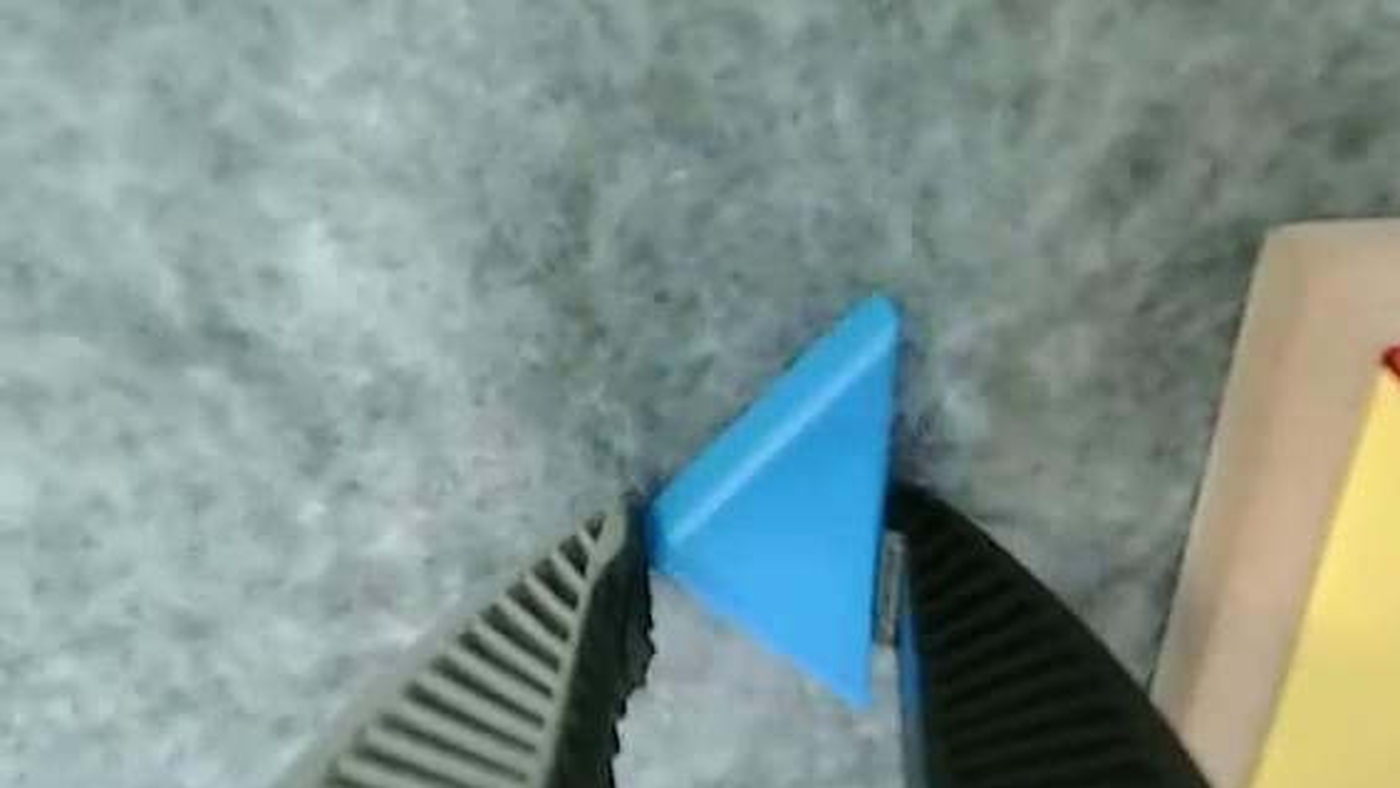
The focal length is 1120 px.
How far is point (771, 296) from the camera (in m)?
0.11
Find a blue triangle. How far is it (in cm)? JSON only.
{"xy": [786, 484], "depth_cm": 10.9}
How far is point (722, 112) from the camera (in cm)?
9.7
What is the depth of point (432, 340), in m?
0.11
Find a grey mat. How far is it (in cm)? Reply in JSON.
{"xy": [372, 83], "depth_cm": 9.6}
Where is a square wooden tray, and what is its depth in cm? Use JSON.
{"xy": [1232, 474], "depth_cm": 11.5}
